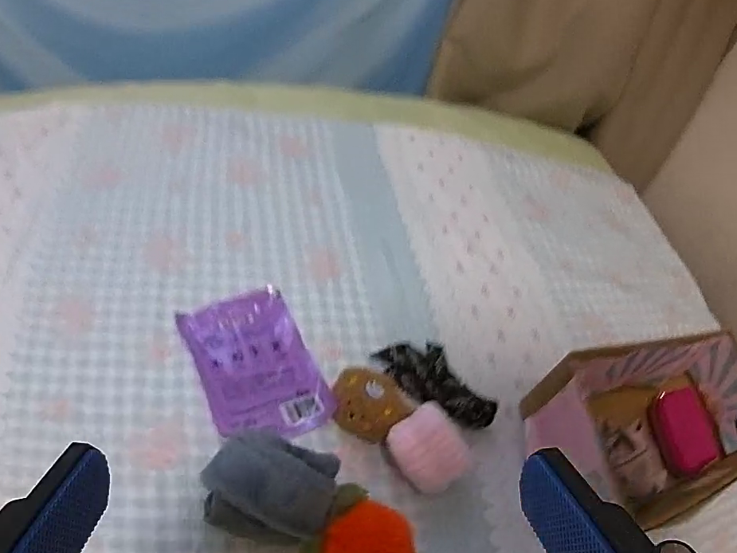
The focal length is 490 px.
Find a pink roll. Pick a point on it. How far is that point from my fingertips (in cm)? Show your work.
Where the fingertips would meet: at (314, 453), depth ≈ 13.1 cm
Pink roll: at (429, 449), depth ≈ 39.5 cm
Ahead = object depth − fingertip depth = 39.5 − 13.1 = 26.4 cm
Right of the fingertips ≈ 9.6 cm
Down from the fingertips ≈ 6.9 cm
Total distance = √(ahead² + right² + down²) = √(26.4² + 9.6² + 6.9²) = 28.9 cm
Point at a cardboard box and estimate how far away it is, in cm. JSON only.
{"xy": [553, 425], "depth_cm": 41.5}
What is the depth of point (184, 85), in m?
0.790
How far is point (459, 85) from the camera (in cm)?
76.5
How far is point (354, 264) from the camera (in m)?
0.582
